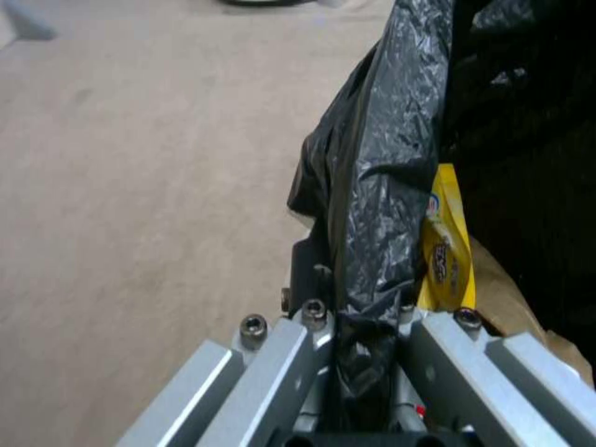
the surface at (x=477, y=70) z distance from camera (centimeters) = 18.1
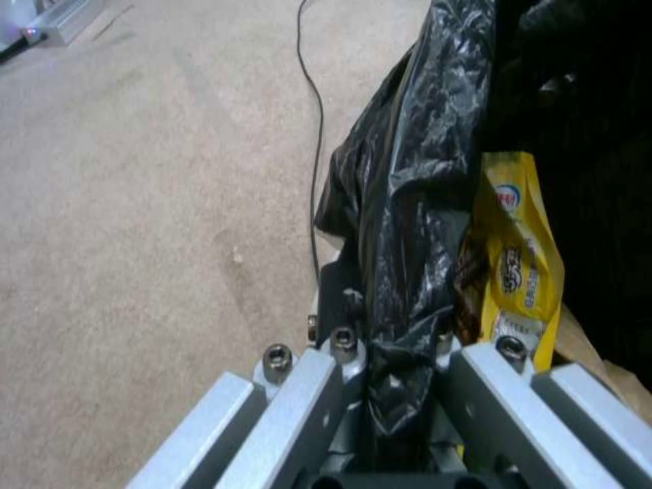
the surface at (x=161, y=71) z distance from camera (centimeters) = 92.3
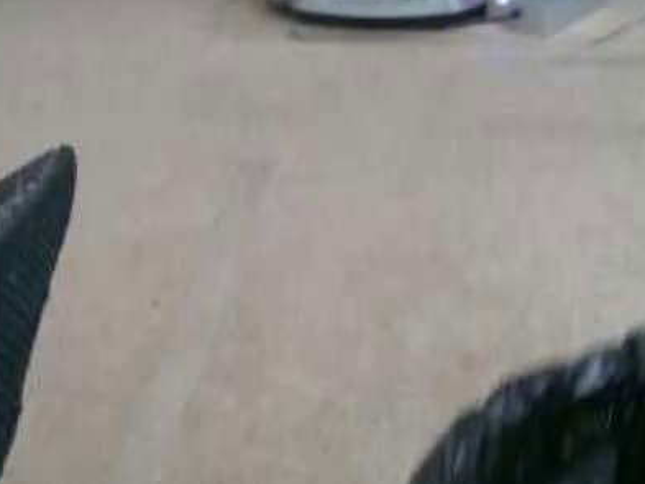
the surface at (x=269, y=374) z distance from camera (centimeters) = 75.4
